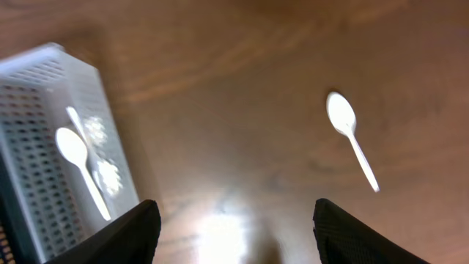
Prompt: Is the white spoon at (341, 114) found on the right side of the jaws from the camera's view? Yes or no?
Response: yes

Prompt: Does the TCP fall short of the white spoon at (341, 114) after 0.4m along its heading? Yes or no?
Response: no

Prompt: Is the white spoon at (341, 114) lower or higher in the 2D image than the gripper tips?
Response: higher

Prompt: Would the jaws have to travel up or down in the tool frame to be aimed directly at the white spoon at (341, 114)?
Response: down

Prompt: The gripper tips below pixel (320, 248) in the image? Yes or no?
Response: no

